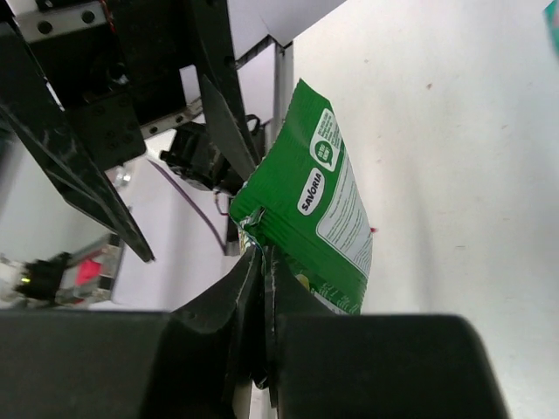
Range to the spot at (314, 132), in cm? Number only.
16.6

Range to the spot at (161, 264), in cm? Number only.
70.3

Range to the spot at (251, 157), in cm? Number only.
20.8

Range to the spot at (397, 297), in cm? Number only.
34.5

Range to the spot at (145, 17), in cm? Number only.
17.8

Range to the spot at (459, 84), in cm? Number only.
37.6

